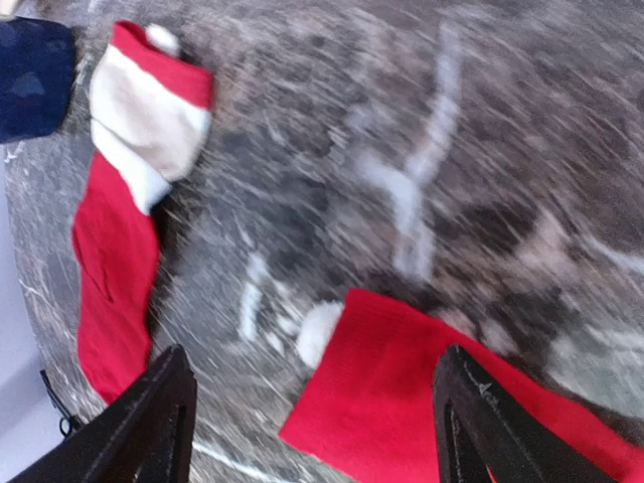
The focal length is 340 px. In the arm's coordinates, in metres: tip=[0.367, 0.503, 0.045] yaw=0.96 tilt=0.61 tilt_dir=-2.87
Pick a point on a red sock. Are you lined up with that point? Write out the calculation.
Red sock: pixel (363, 417)
Going straight down, the gripper lands at: (355, 326)
Offset right in the picture ≈ 0.005 m
Offset up in the picture ≈ -0.035 m
Picture right, in the arm's axes = (cos(yaw), sin(yaw)) = (cos(0.96), sin(0.96)) = (0.574, 0.819)
Picture up, in the arm's axes = (-sin(yaw), cos(yaw)) = (-0.819, 0.574)
Move = offset right * picture right + offset up * picture up = 0.005 * (0.574, 0.819) + (-0.035) * (-0.819, 0.574) = (0.032, -0.016) m
Goal = tip + move = (0.367, 0.503) + (0.032, -0.016) = (0.399, 0.487) m
Length of the move = sqrt(0.032^2 + (-0.016)^2) = 0.036 m
Lined up (within 0.02 m)? 0.036 >= 0.02, so no
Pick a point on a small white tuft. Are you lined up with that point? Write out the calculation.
Small white tuft: pixel (320, 321)
Going straight down, the gripper lands at: (355, 326)
Offset right in the picture ≈ -0.014 m
Offset up in the picture ≈ -0.003 m
Picture right, in the arm's axes = (cos(yaw), sin(yaw)) = (cos(0.96), sin(0.96)) = (0.574, 0.819)
Picture up, in the arm's axes = (-sin(yaw), cos(yaw)) = (-0.819, 0.574)
Move = offset right * picture right + offset up * picture up = -0.014 * (0.574, 0.819) + (-0.003) * (-0.819, 0.574) = (-0.006, -0.013) m
Goal = tip + move = (0.367, 0.503) + (-0.006, -0.013) = (0.361, 0.490) m
Length of the move = sqrt((-0.006)^2 + (-0.013)^2) = 0.014 m
Lined up (within 0.02 m)? 0.014 < 0.02, so yes
